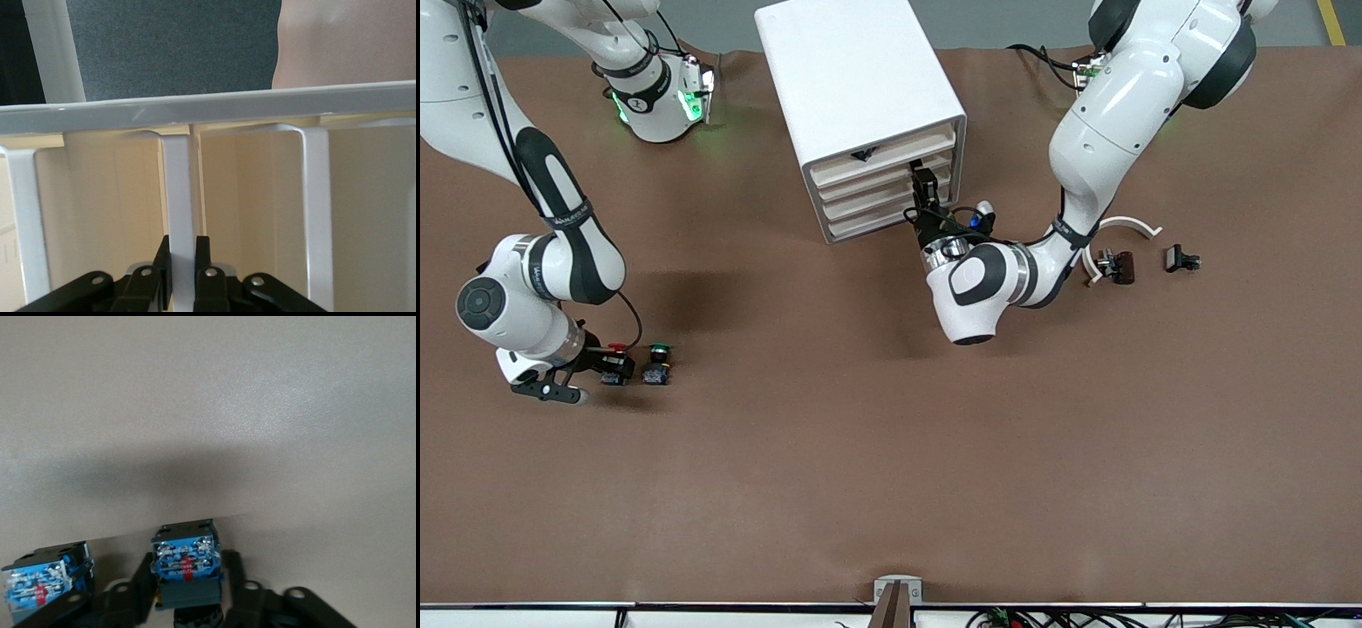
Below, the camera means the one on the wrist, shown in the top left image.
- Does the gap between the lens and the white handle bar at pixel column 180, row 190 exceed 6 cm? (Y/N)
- Y
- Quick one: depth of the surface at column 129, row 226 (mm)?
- Somewhere near 190 mm.
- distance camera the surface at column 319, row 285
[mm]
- Close to 134 mm.
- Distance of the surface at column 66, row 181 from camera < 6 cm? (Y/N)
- N
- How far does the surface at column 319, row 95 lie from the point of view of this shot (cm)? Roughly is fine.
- Its depth is about 12 cm.
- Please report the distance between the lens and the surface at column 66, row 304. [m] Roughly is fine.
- Roughly 0.10 m from the viewpoint.
